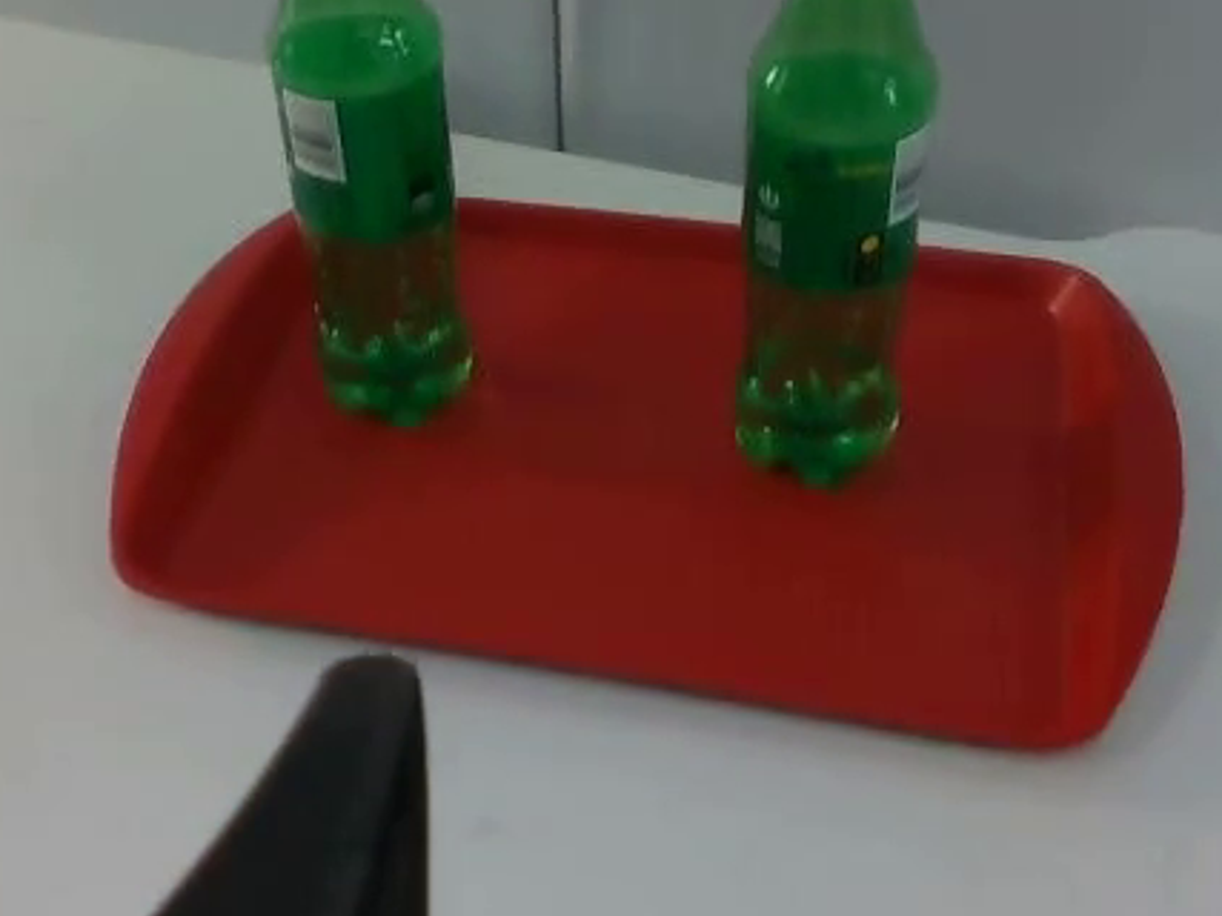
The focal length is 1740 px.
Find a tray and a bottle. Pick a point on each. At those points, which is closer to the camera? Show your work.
Tray: pixel (573, 522), depth ≈ 64.3 cm
Bottle: pixel (839, 72), depth ≈ 55.0 cm
Depths: 55.0 < 64.3
Answer: bottle
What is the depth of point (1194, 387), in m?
0.690
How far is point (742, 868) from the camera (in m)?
0.526
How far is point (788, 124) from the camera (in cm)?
56.1
